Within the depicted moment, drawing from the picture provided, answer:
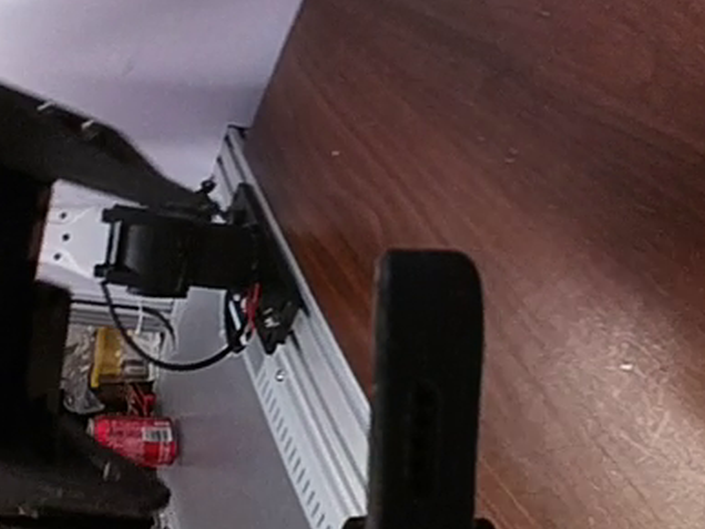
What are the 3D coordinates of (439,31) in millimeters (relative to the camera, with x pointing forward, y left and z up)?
(389, -57, 154)

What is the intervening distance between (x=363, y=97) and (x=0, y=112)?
342mm

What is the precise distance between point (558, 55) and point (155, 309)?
26.83 inches

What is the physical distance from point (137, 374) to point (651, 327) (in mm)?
844

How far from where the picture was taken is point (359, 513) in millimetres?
406

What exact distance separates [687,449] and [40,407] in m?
0.25

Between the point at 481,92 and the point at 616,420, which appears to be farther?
the point at 481,92

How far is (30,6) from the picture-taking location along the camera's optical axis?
56.9 cm

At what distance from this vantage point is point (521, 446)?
0.29 meters

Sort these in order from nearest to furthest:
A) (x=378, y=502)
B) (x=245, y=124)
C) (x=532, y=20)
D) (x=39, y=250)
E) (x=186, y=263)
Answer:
(x=378, y=502) < (x=39, y=250) < (x=532, y=20) < (x=186, y=263) < (x=245, y=124)

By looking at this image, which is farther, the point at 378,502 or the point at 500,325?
the point at 500,325

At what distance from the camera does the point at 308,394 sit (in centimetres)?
48.5

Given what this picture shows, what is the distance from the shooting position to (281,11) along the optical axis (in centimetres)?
65.5

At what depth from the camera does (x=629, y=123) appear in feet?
0.84

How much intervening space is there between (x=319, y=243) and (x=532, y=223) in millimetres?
227

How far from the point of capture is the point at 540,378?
0.942ft

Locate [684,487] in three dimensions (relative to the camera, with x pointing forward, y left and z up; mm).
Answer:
(213, -130, -93)

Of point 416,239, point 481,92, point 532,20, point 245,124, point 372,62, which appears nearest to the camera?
point 532,20

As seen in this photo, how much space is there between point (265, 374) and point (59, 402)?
1.098 ft

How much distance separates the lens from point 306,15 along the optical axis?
0.59 m

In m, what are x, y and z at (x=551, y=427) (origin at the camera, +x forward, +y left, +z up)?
(0.278, -0.093, -0.079)

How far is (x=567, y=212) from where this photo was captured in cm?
28.4

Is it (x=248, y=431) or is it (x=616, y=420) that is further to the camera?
(x=248, y=431)
